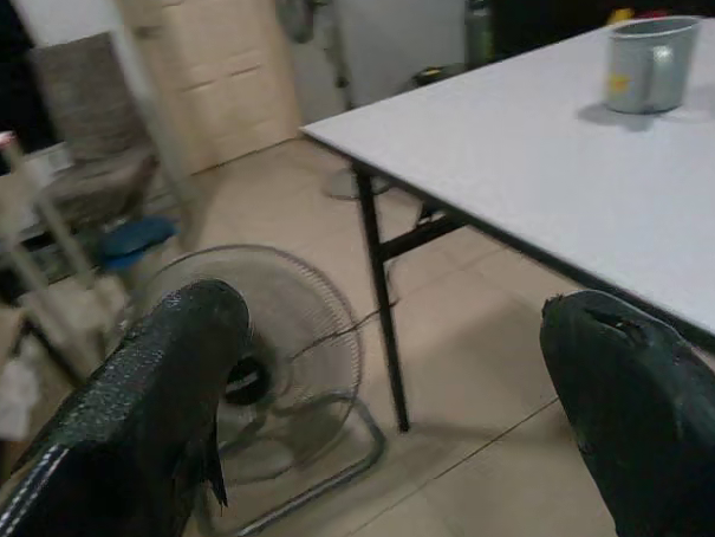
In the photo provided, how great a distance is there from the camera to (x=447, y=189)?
449 mm

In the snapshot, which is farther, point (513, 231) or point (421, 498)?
point (421, 498)

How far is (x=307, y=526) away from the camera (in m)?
0.91

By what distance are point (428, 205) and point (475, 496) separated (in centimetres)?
65.7

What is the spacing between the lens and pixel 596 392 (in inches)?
3.10

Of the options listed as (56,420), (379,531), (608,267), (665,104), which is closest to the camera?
(56,420)

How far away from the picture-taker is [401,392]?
96.7 cm

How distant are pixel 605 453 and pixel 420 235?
0.71 metres

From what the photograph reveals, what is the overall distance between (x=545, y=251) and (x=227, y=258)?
0.57 meters

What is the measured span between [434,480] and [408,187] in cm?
66.8

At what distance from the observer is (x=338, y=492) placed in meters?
0.95

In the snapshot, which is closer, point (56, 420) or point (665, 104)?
point (56, 420)

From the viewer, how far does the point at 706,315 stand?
0.26 meters

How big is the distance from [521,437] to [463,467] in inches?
5.26

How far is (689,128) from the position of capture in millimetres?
451

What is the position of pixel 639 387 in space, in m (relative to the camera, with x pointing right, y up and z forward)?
(0.040, -0.017, 0.069)

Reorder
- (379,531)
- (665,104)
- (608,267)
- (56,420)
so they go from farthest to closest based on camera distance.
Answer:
(379,531) → (665,104) → (608,267) → (56,420)

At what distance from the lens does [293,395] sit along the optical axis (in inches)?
36.09

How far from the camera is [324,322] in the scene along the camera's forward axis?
868 millimetres

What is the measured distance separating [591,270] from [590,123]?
10.35 inches

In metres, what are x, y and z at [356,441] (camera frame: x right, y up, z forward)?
(-0.002, -0.373, 1.039)

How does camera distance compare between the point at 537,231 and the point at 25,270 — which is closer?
the point at 537,231

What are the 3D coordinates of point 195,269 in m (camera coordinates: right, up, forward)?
(-0.265, -0.001, 0.790)
